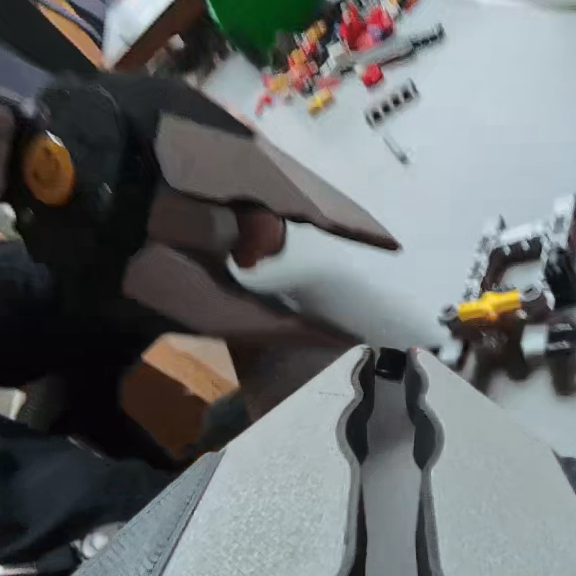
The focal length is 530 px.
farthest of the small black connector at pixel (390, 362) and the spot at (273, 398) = The spot at (273, 398)
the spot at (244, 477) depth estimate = 88 millimeters
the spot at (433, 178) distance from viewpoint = 303 millimeters
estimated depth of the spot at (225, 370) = 1730 millimeters
